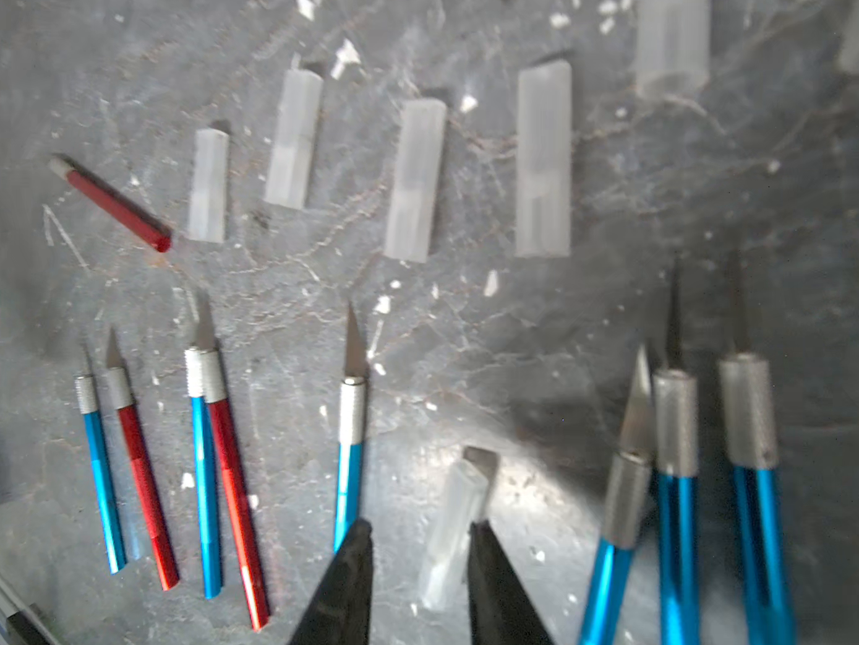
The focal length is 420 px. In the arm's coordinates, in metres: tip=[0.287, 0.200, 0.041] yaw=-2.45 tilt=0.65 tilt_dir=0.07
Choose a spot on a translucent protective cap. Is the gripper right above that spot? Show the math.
Translucent protective cap: at (423, 115)
Where the gripper would land: (483, 479)
Offset right in the picture ≈ -0.017 m
Offset up in the picture ≈ 0.096 m
Picture right, in the arm's axes = (cos(yaw), sin(yaw)) = (cos(-2.45), sin(-2.45)) = (-0.770, -0.638)
Picture up, in the arm's axes = (-sin(yaw), cos(yaw)) = (0.638, -0.770)
Move = offset right · picture right + offset up · picture up = -0.017 · (-0.770, -0.638) + 0.096 · (0.638, -0.770) = (0.074, -0.063) m
Target = tip + move = (0.287, 0.200) + (0.074, -0.063) = (0.361, 0.137) m
Length of the move = √(0.074² + (-0.063)²) = 0.097 m
Lined up (within 0.02 m)? 0.097 ≥ 0.02, so no
